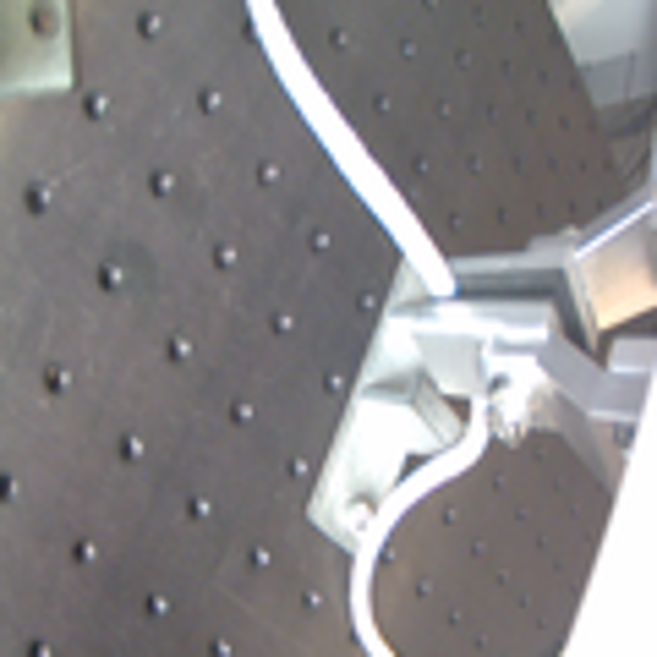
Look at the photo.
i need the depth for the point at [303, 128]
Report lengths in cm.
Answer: approx. 18.4 cm
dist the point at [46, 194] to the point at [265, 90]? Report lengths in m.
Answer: approx. 0.073 m
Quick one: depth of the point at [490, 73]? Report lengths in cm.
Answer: approx. 24.7 cm
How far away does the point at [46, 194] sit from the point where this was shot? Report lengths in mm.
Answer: approx. 135 mm
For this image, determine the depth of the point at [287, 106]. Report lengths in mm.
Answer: approx. 180 mm
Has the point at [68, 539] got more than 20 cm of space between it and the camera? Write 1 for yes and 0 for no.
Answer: 0
